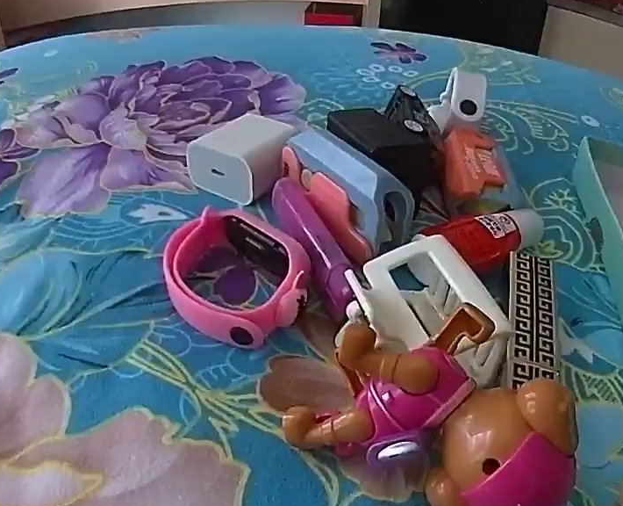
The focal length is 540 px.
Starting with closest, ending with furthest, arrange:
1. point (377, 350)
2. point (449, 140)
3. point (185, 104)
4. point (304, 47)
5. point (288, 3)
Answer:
point (377, 350) → point (449, 140) → point (185, 104) → point (304, 47) → point (288, 3)

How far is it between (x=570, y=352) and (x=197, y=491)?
5.82 inches

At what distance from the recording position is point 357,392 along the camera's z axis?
15.9cm

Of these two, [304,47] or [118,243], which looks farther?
[304,47]

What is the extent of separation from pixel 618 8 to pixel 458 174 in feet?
4.898

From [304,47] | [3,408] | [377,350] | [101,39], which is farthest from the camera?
[101,39]

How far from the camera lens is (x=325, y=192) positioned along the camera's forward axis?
227 millimetres

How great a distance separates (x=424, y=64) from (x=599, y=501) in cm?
34.9

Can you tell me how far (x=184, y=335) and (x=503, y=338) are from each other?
11.0cm

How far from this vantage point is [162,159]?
292mm

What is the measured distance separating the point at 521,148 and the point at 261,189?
7.03 inches

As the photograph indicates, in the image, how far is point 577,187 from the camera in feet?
0.932

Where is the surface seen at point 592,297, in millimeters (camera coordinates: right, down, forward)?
(126, 14, 220)

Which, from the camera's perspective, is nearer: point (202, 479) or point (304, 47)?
point (202, 479)

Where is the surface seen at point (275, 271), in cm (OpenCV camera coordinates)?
(-1.4, 0.7, 20.9)

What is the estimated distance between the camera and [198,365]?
6.96 inches

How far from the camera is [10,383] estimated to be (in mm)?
171

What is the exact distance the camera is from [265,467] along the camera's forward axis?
0.488 feet

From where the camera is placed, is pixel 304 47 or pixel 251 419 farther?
pixel 304 47

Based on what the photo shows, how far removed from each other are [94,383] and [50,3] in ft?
5.428

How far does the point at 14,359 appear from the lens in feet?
0.586

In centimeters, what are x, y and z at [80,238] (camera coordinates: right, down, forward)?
(-10.6, -1.1, 23.5)

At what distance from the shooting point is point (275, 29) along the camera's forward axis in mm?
474
